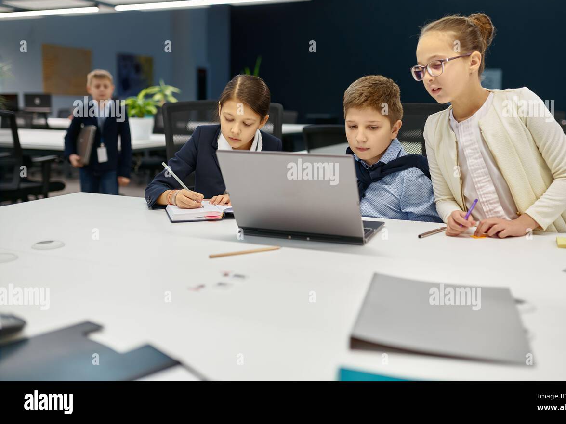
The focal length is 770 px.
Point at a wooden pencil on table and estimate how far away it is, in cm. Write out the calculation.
Position in the image: (243, 252)
Edges: (208, 256), (280, 248)
Size in pixels = √((280 − 208)² + (256 − 248)²) = 72 px
Real size ≈ 16.3 cm
Depth = focal length × real size / size in pixels = 770 × 16.3 / 72 = 174.3 cm
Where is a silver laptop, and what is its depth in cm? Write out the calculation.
Position in the image: (296, 196)
Edges: (221, 173), (383, 223)
Size in pixels = √((383 − 221)² + (223 − 173)²) = 170 px
Real size ≈ 39.0 cm
Depth = focal length × real size / size in pixels = 770 × 39.0 / 170 = 176.6 cm
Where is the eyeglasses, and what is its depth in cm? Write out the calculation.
Position in the image: (432, 67)
Edges: (413, 75), (471, 53)
Size in pixels = √((471 − 413)² + (75 − 53)²) = 62 px
Real size ≈ 16.7 cm
Depth = focal length × real size / size in pixels = 770 × 16.7 / 62 = 207.4 cm
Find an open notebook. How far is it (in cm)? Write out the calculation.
Position in the image: (198, 212)
Edges: (167, 213), (232, 210)
Size in pixels = √((232 − 167)² + (213 − 210)²) = 65 px
Real size ≈ 17.9 cm
Depth = focal length × real size / size in pixels = 770 × 17.9 / 65 = 212.0 cm
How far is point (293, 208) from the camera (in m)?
1.798
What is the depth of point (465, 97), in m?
2.129
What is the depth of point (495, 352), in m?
1.286
